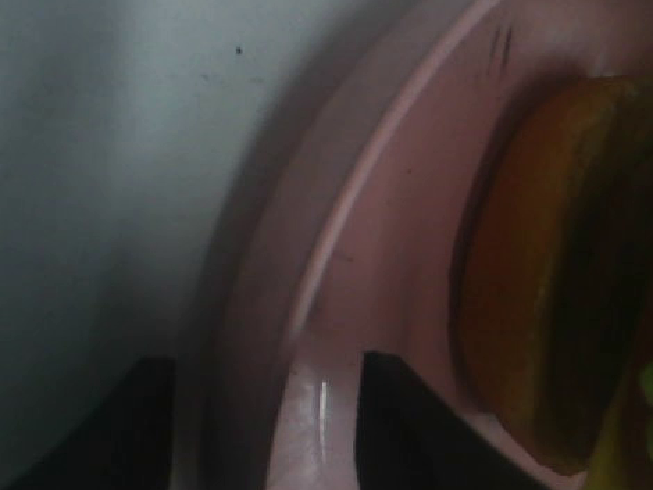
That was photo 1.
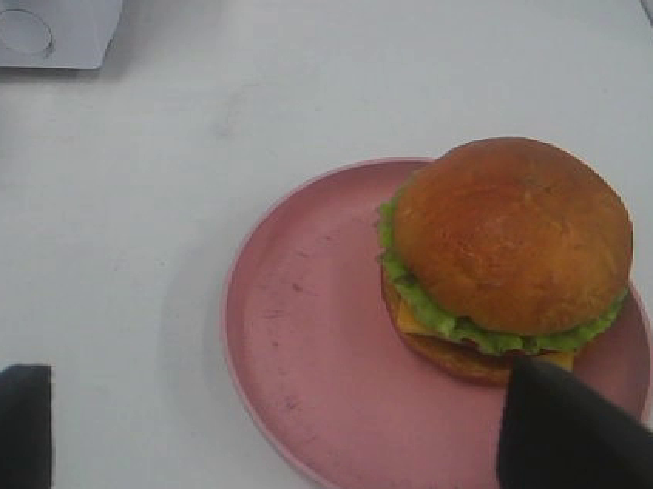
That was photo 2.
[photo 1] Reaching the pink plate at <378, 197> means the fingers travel 2.4 cm to the right, 2.5 cm up and 3.8 cm forward.
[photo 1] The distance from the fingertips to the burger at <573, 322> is 7.4 cm.
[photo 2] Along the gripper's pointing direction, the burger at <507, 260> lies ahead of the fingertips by 19.2 cm.
